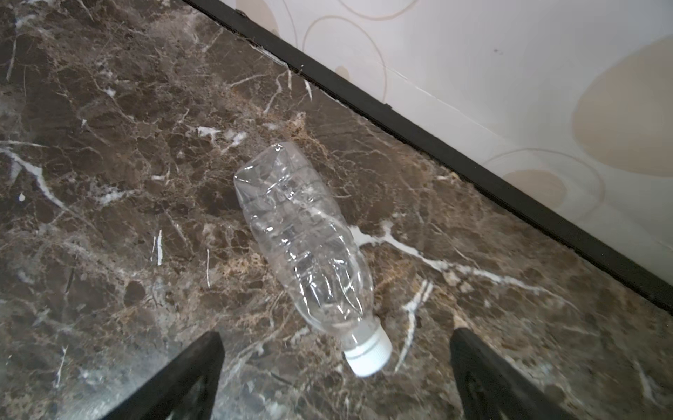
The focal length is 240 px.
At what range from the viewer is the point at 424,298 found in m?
0.192

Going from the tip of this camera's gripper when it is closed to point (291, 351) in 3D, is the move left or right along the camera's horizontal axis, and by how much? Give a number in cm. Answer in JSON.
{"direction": "left", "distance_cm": 3.3}

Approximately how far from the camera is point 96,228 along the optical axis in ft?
0.619

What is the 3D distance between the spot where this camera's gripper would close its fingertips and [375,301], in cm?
10.2

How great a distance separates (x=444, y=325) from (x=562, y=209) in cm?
16.8

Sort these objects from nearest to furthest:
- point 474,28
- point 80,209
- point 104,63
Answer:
point 474,28
point 80,209
point 104,63

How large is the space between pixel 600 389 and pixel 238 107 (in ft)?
1.232

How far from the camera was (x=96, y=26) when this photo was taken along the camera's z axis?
230 mm

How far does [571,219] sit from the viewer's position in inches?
9.22

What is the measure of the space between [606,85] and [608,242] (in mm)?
166

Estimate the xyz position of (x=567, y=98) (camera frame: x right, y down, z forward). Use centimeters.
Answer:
(16.1, -7.2, 16.4)

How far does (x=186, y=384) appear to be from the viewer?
0.244 ft

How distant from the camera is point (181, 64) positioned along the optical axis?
0.226 m

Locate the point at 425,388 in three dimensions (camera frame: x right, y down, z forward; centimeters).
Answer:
(6.8, 12.8, 17.7)

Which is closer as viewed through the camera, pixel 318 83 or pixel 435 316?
pixel 435 316

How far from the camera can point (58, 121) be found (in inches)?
8.12

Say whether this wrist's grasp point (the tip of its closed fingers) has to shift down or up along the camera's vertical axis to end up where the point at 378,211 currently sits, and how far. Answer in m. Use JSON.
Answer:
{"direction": "up", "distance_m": 0.048}

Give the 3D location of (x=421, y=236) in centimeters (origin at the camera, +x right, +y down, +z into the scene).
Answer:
(7.4, 2.3, 20.4)

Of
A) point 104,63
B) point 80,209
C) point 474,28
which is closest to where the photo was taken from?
point 474,28

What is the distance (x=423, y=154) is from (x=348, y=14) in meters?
0.135

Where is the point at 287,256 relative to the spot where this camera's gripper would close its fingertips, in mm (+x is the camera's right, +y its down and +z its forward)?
(-31, -20, 63)

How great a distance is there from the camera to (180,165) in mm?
204

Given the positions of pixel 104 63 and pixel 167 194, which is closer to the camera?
pixel 167 194

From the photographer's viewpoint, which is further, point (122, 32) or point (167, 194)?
point (122, 32)

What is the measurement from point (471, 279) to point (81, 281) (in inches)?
12.19

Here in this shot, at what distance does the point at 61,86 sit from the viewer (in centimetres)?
21.4

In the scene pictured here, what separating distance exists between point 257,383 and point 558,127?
0.290 m
